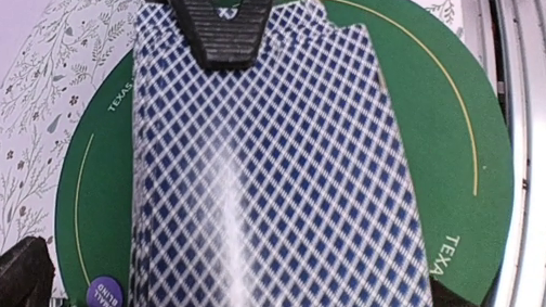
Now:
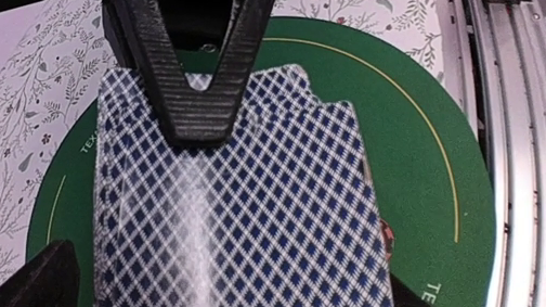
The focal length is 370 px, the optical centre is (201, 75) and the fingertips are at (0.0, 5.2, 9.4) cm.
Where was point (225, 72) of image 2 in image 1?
[250, 3]
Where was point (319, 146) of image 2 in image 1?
[337, 63]
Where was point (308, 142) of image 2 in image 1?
[327, 61]
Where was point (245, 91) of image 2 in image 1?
[268, 22]
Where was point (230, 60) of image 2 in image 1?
out of view
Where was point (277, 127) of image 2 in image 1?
[298, 50]
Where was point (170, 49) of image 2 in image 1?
out of view
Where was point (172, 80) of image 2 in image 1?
[202, 10]
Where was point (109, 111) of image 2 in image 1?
[145, 39]
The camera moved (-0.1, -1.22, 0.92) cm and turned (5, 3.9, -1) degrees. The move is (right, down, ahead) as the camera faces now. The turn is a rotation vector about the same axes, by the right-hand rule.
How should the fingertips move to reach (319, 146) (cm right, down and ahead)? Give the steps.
Match in image 1: (337, 63)
Lens distortion: small
With the camera's turn undone = (337, 63) rotated by (-5, -3.9, 1) degrees = (309, 97)
Shift in y = 97 - 146 = -49 px
Pixels from centre = 97 - 75 = 22 px
Depth = (focal length × move down - pixels from centre × move ahead) / shift = (370 × (-1.22) - 22 × 0.92) / (-49) = (-451.4 - 20.24) / (-49) = -471.64 / (-49) = 9.6 cm
Right of the camera ≈ 3.2 cm
Down from the camera ≈ 2.0 cm
Offset = (right, down, depth) - fingertips = (3.2, 2.0, 9.6) - (0.0, 5.2, 9.4) = (3.2, -3.2, 0.2) cm
Between the fingers? no
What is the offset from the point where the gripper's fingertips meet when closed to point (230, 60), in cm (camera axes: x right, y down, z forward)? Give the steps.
Match in image 1: out of view, so can't triangulate
Depth by eye ≈ 10.6 cm
Right of the camera = (x - centre x) × depth / focal length = (230 - 201) × 10.6 / 370 = 0.8 cm
Down from the camera = (y - centre y) × depth / focal length = (60 - 75) × 10.6 / 370 = -0.4 cm
Offset = (right, down, depth) - fingertips = (0.8, -0.4, 10.6) - (0.0, 5.2, 9.4) = (0.8, -5.6, 1.2) cm
Between the fingers? no
